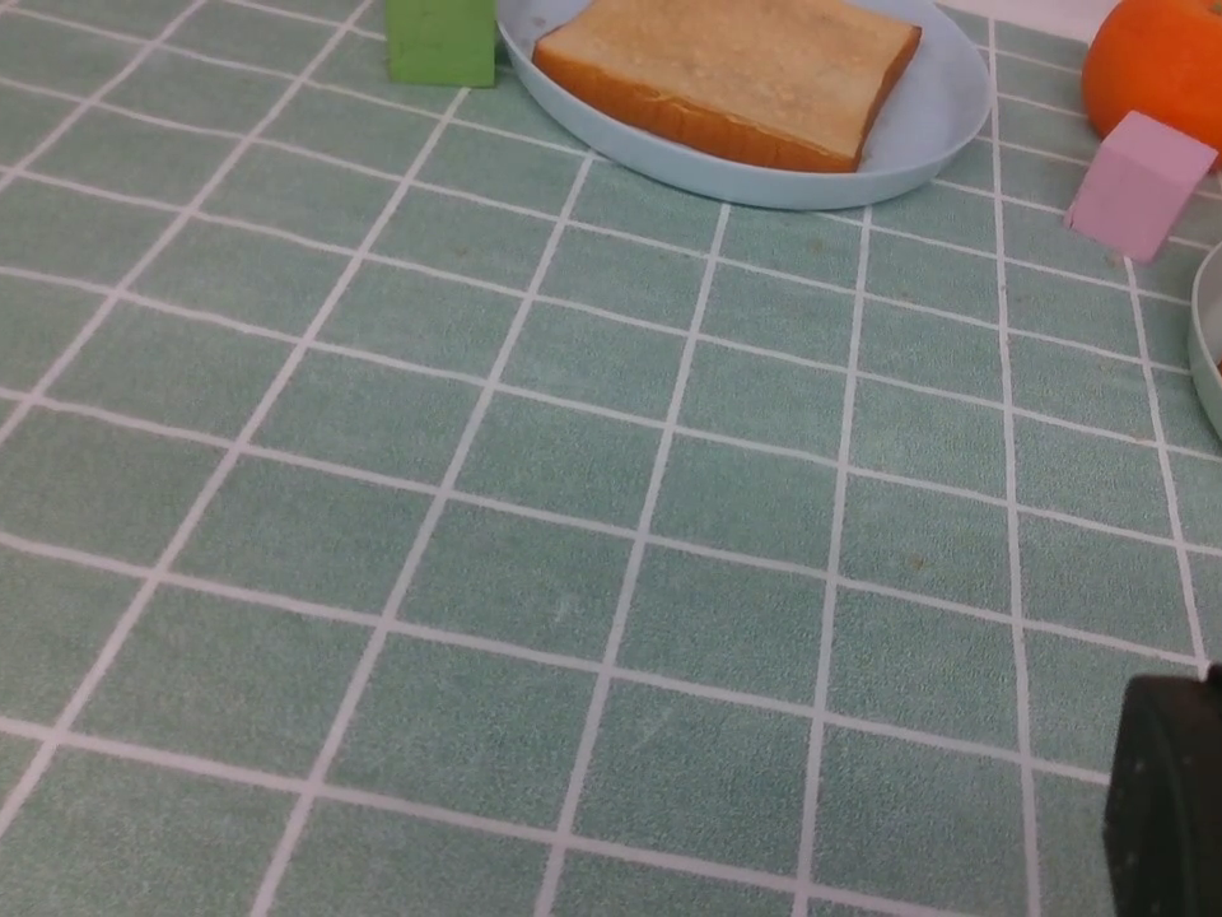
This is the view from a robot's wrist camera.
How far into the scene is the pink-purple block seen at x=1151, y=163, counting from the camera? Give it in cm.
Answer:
39.1 cm
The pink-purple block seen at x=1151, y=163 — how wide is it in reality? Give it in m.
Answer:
0.034 m
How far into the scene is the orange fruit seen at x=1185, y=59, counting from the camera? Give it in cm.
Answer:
42.4 cm
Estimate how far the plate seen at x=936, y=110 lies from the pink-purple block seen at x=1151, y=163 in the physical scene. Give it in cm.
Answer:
8.7 cm
